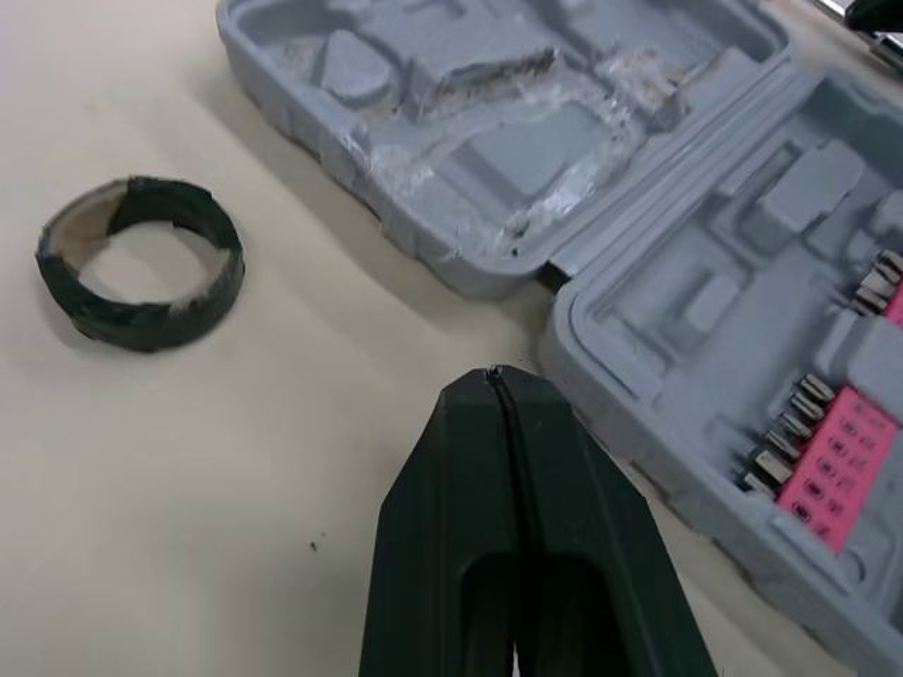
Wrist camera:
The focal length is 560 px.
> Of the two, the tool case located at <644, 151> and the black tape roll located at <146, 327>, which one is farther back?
the tool case
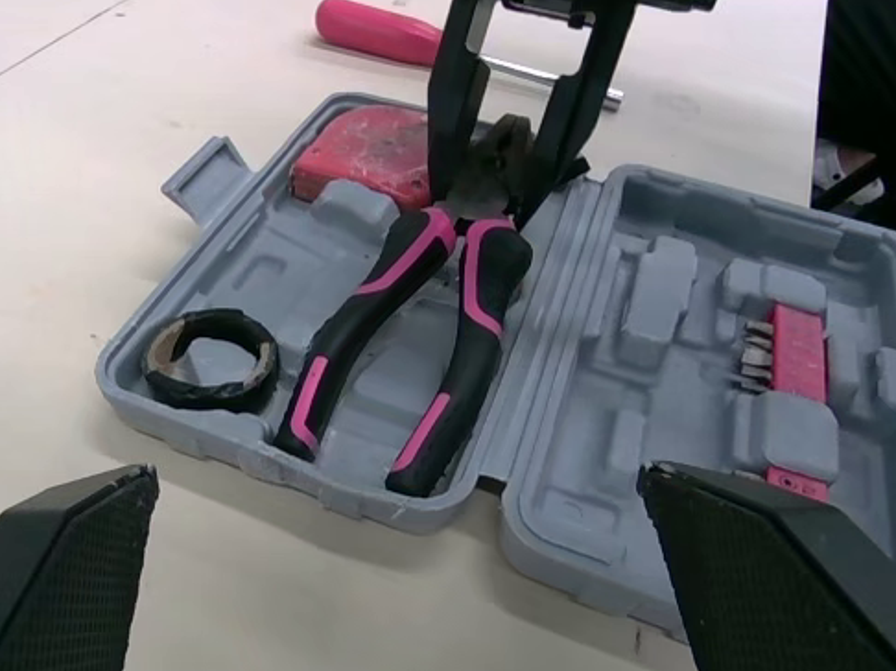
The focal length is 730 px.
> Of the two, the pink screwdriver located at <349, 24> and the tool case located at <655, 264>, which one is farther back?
the pink screwdriver
